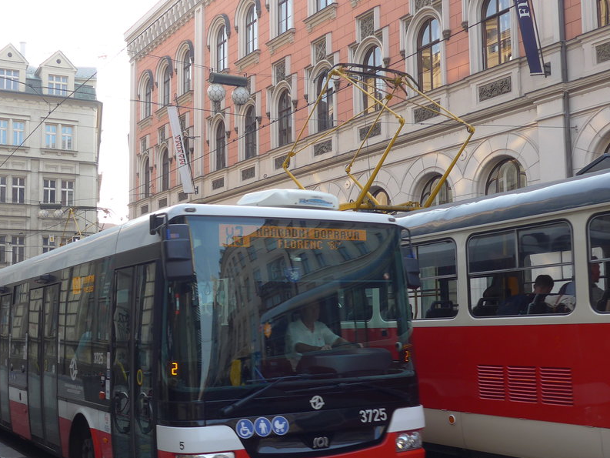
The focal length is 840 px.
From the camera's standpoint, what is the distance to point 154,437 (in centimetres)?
661

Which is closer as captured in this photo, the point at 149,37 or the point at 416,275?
the point at 416,275

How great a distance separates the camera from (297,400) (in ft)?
21.7

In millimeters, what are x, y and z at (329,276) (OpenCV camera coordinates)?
(203, 399, 7011)

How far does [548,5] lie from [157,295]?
45.4 feet

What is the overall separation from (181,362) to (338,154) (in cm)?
1803

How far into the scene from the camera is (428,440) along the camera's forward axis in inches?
362

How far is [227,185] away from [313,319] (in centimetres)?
2332

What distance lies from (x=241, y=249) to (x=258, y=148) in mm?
21658

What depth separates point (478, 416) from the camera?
8.53m

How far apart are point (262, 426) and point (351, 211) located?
7.23 ft

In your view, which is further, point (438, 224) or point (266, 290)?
point (438, 224)

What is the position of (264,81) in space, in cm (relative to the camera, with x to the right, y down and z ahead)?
(-136, -484, 2790)

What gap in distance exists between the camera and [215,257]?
6.56m

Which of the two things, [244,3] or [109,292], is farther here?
[244,3]

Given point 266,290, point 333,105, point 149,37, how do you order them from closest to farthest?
point 266,290 → point 333,105 → point 149,37

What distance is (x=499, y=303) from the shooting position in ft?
27.8

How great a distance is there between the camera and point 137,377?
7007mm

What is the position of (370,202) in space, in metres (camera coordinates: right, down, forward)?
(0.98, -0.40, 12.80)

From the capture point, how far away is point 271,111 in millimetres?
27330

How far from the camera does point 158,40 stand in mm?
36060

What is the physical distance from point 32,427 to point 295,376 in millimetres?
5220

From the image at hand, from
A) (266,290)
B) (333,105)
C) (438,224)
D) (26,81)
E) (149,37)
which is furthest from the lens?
(26,81)
